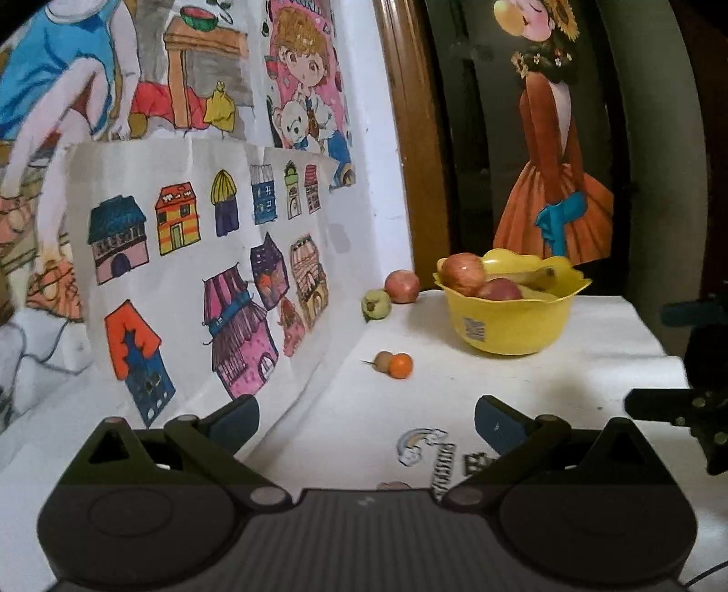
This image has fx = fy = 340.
**Question:** Toward which side of the frame must the yellow bowl at 509,327 be moved to get to the pale green fruit at 375,303? Say left or right.
**Answer:** left

**Question:** Quick one: the pale green fruit at 375,303 narrower than 7.4 centimeters? (yes/no)
**Answer:** yes

**Question:** Does sliding the yellow bowl at 509,327 across to the pale green fruit at 375,303 bring it closer to the camera or take it farther from the camera?
**Answer:** farther

**Question:** For the yellow bowl at 509,327 to reach the location of the orange fruit at 400,366, what distances along the camera's left/right, up/down and forward/back are needed?
**Answer:** left: 12.6 centimeters, down: 4.8 centimeters and forward: 3.6 centimeters

